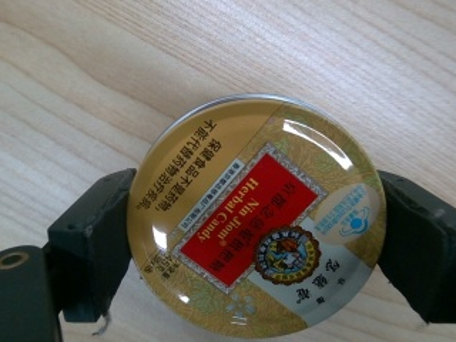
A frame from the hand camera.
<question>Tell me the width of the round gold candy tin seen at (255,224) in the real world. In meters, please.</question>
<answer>0.066 m</answer>
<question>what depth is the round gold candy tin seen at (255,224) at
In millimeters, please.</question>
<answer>79 mm</answer>
